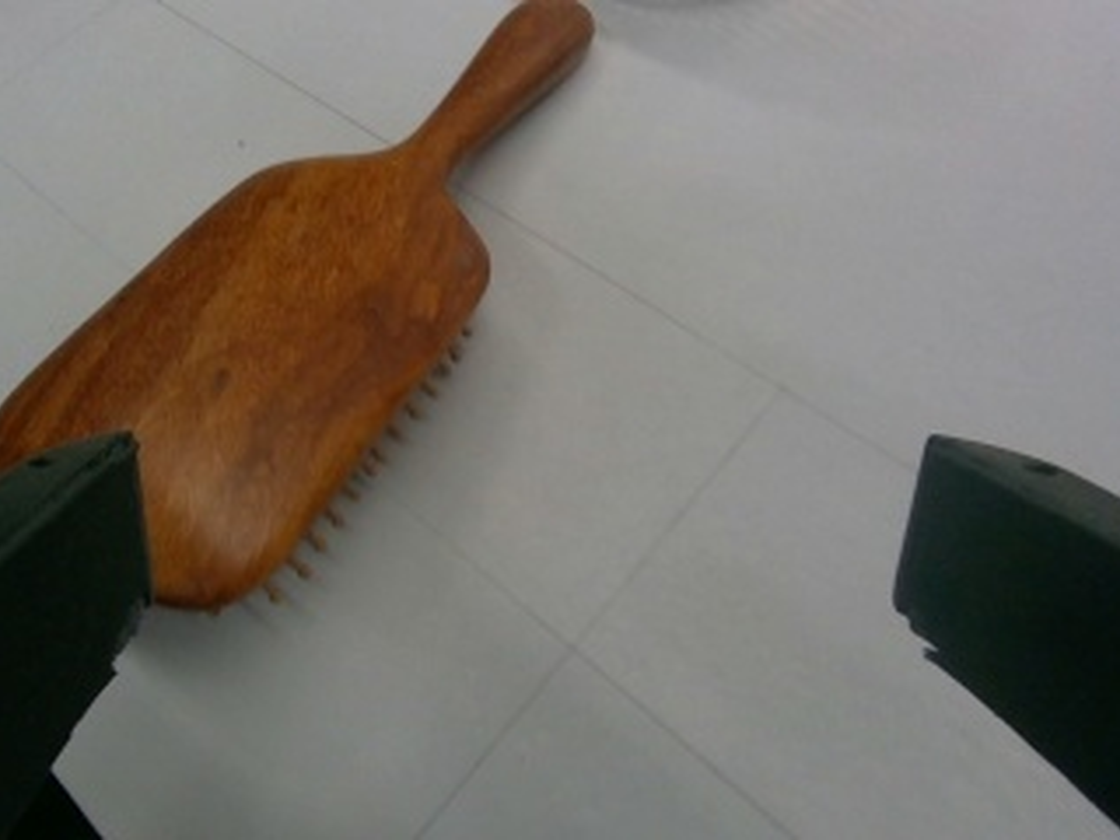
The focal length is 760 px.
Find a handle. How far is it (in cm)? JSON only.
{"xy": [530, 54], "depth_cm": 24.4}
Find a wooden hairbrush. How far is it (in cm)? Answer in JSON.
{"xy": [257, 355], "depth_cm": 17.7}
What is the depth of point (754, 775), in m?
0.172
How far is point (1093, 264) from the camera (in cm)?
21.5
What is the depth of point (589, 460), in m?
0.208
